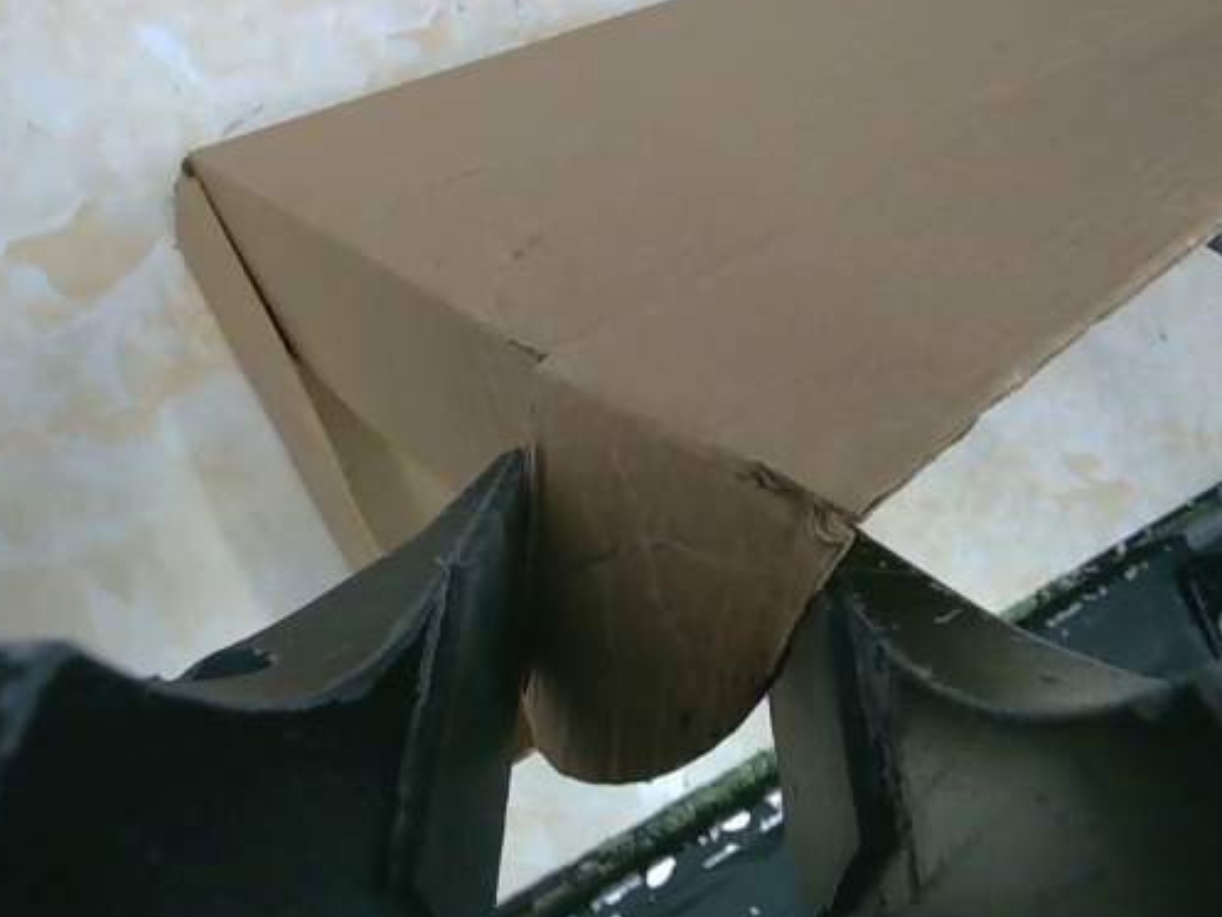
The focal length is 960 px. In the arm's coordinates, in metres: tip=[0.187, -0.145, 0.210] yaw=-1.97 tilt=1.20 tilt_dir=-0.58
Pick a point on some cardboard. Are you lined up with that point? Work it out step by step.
Cardboard: at (726, 244)
Where the gripper would land if lowered vertically: (655, 479)
Offset right in the picture: about 0.009 m
Offset up in the picture: about 0.038 m
Picture right, in the arm's axes = (cos(yaw), sin(yaw)) = (cos(-1.97), sin(-1.97)) = (-0.389, -0.921)
Picture up, in the arm's axes = (-sin(yaw), cos(yaw)) = (0.921, -0.389)
Move = offset right * picture right + offset up * picture up = 0.009 * (-0.389, -0.921) + 0.038 * (0.921, -0.389) = (0.031, -0.023) m
New position = tip + move = (0.187, -0.145) + (0.031, -0.023) = (0.218, -0.168) m
Length of the move = sqrt(0.031^2 + (-0.023)^2) = 0.039 m
Lined up (within 0.02 m)? 0.039 >= 0.02, so no
